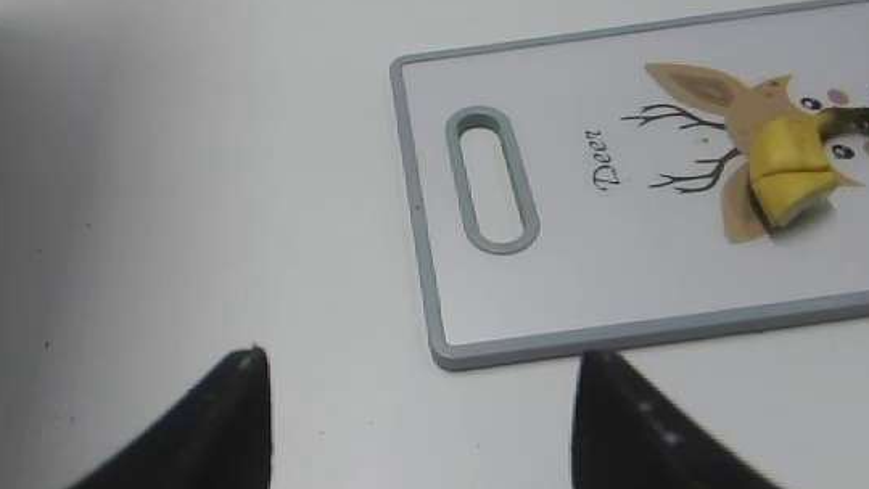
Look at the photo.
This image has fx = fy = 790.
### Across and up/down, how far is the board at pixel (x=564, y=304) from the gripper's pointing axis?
Right by 3 inches; down by 5 inches

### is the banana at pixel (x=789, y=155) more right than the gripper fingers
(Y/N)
Y

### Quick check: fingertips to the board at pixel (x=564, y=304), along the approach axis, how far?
Roughly 10 inches

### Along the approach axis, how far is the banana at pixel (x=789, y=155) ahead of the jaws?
Roughly 11 inches

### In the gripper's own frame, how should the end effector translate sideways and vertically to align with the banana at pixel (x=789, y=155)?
Right by 7 inches; down by 2 inches

